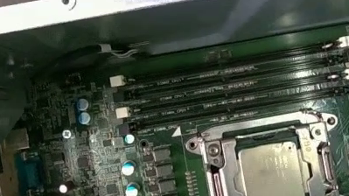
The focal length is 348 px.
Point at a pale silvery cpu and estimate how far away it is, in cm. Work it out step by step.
Location: (274, 176)
Edge pixels: (236, 182), (309, 171)
Apparent size = sqrt((309 - 236)**2 + (182 - 171)**2) = 74 px
Real size ~ 4.9 cm
Depth = focal length * real size / apparent size = 348 * 4.9 / 74 = 23.0 cm
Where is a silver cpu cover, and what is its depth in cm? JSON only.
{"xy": [226, 182], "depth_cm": 22.5}
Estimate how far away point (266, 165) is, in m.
0.224
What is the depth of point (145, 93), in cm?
23.2
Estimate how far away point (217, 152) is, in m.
0.226
